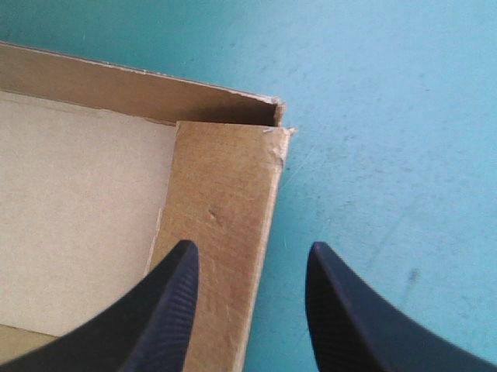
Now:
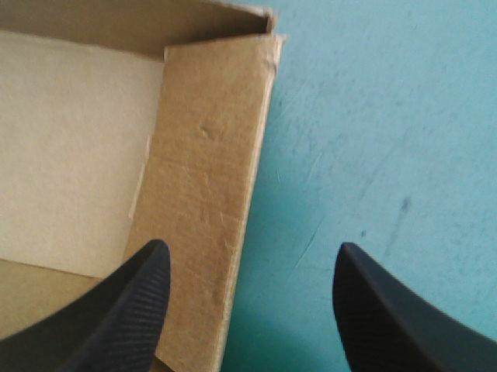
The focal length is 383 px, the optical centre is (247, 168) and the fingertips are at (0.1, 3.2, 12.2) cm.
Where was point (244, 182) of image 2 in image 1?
[249, 277]
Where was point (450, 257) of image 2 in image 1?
[457, 331]
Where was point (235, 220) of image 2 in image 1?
[241, 317]
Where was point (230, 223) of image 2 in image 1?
[236, 319]
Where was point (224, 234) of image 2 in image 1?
[229, 329]
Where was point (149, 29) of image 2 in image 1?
[160, 102]
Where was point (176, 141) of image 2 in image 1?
[186, 219]
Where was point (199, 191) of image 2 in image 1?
[207, 278]
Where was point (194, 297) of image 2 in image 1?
out of view
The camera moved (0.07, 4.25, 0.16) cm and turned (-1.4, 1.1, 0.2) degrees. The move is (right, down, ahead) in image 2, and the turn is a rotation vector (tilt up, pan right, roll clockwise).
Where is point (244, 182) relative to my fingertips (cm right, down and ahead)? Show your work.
Same point in image 1: (249, 277)
Lens distortion: small
Corrected for the turn = (249, 277) rotated by (1.4, -1.1, -0.2) degrees = (242, 267)
Parallax in y = 267 - 182 = 85 px
Pixels from centre = 267 - 168 = 99 px
Depth = (focal length * move down - pixels from centre * move ahead) / parallax = (383 * 4.25 - 99 * 0.16) / 85 = (1627.75 - 15.84) / 85 = 1611.91 / 85 = 19.0 cm
Right of the camera = (x - centre x) * depth / focal length = (244 - 247) * 19.0 / 383 = -0.1 cm
Down from the camera = (y - centre y) * depth / focal length = (182 - 168) * 19.0 / 383 = 0.7 cm
From the fingertips = (right, down, depth) - fingertips = (-0.1, 0.7, 19.0) - (0.1, 3.2, 12.2) = (-0.2, -2.5, 6.8) cm
Would the fingertips close on that exact spot? no
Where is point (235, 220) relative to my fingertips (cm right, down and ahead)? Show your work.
Same point in image 1: (241, 317)
Lens distortion: small
Corrected for the turn = (241, 317) rotated by (1.4, -1.1, -0.2) degrees = (234, 306)
Parallax in y = 306 - 220 = 86 px
Pixels from centre = 306 - 168 = 138 px
Depth = (focal length * move down - pixels from centre * move ahead) / parallax = (383 * 4.25 - 138 * 0.16) / 86 = (1627.75 - 22.08) / 86 = 1605.67 / 86 = 18.7 cm
Right of the camera = (x - centre x) * depth / focal length = (235 - 247) * 18.7 / 383 = -0.6 cm
Down from the camera = (y - centre y) * depth / focal length = (220 - 168) * 18.7 / 383 = 2.5 cm
From the fingertips = (right, down, depth) - fingertips = (-0.6, 2.5, 18.7) - (0.1, 3.2, 12.2) = (-0.7, -0.7, 6.5) cm
Would the fingertips close on that exact spot? no
